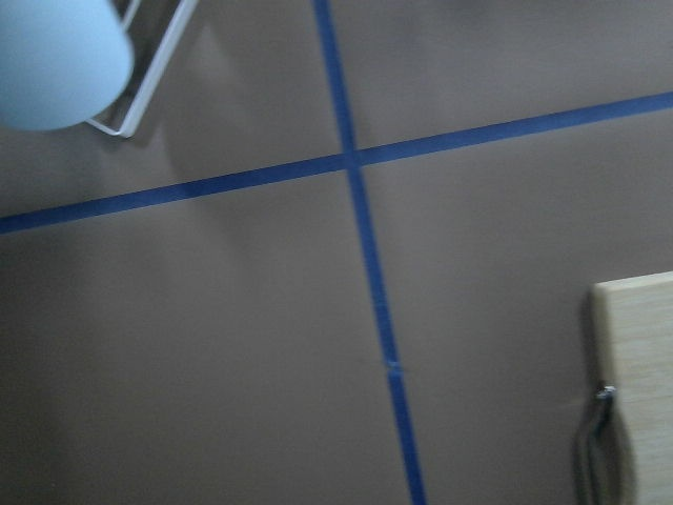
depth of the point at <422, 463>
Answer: Its depth is about 12.6 inches.
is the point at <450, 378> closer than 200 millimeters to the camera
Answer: No.
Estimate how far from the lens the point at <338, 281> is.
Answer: 12.2 inches.
